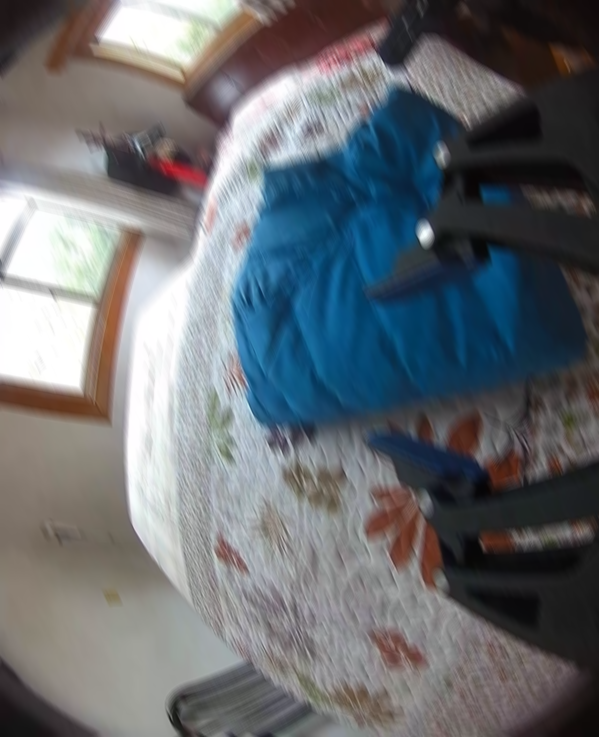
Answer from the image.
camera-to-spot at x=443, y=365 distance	15.9 cm
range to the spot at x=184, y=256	204.6 cm
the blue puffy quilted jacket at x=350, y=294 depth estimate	18.6 cm
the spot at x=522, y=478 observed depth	15.8 cm
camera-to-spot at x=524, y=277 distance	11.2 cm
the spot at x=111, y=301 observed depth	163.8 cm
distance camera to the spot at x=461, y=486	6.4 cm
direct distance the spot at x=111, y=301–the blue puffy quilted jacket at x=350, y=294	205.0 cm
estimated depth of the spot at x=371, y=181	16.8 cm
